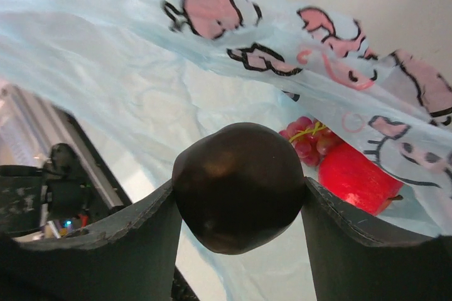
**Stitching this image onto the right end of a panorama, would the red fruit @ (x=353, y=178) sit nearer the stitch line than the far edge?
A. yes
B. no**
B

**If the photo is flipped horizontally, on which side of the dark round fruit @ (x=238, y=178) would the red fruit @ (x=353, y=178) appear: left or right?
A. right
B. left**
B

**Would the lens need a shorter focus distance for the red fruit @ (x=353, y=178) than for the dark round fruit @ (x=238, y=178)?
A. yes
B. no**
B

**Pulling the bag @ (x=305, y=50) toward the side edge of the photo it's closest to: right or left?
A. right
B. left**
A

